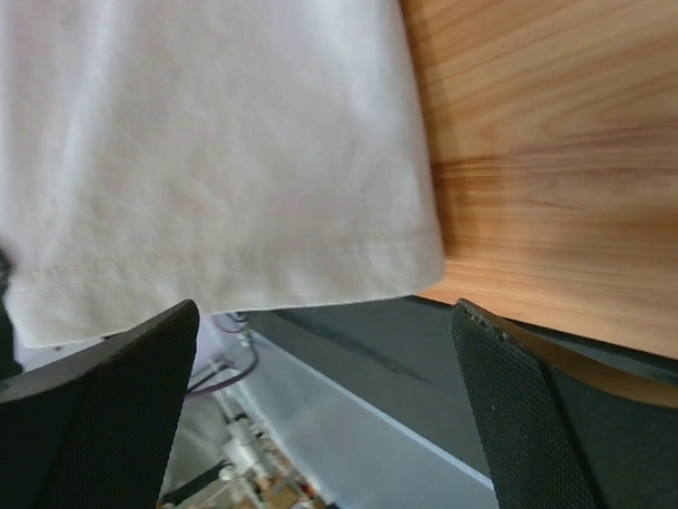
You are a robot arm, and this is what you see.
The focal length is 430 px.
Operator: I need to know which is nearer the camera, the point at column 263, row 188 or the point at column 203, row 378.
(A) the point at column 203, row 378
(B) the point at column 263, row 188
Robot: B
Operator: Which is the more faraway one, the point at column 56, row 302 or the point at column 9, row 369?
(A) the point at column 9, row 369
(B) the point at column 56, row 302
Robot: A
Operator: At what distance from the camera does the point at column 654, row 58 appear?
(A) 55 mm
(B) 94 mm
(C) 279 mm
(D) 162 mm
Robot: B
Operator: is the point at column 60, row 478 further away than 30 mm from cam
(A) Yes
(B) No
Robot: A
Operator: Tell me if the point at column 107, row 7 is beyond 210 mm from the camera.
(A) Yes
(B) No
Robot: B
Operator: Determine the distance from the point at column 263, row 188 to the point at column 203, row 378.
(A) 836 mm
(B) 1619 mm
(C) 3136 mm
(D) 6073 mm
Robot: A
Operator: Find the real distance, not the image one, between the point at column 107, row 7 and the point at column 654, row 58.
(A) 101 mm
(B) 242 mm
(C) 157 mm
Robot: C
